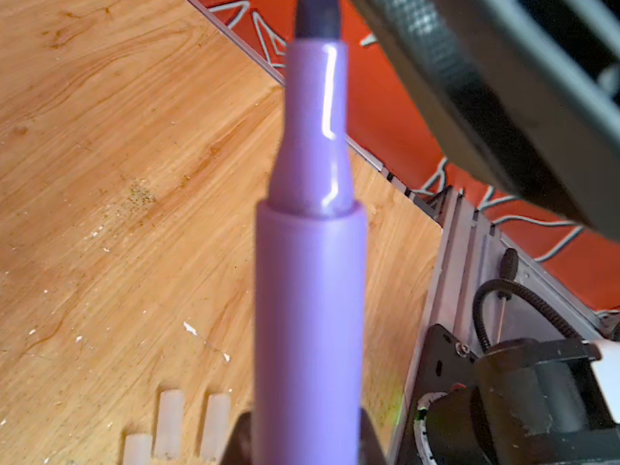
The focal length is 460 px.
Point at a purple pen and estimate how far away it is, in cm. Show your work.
Location: (310, 319)
Endpoints: (256, 278), (365, 280)
Size in pixels = √((365 - 256)² + (280 - 278)²) = 109 px
Real size ≈ 1.4 cm
Depth = focal length · real size / size in pixels = 460 · 1.4 / 109 = 5.9 cm
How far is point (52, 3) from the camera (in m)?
0.435
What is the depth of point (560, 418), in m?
0.283
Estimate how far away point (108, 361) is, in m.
0.298
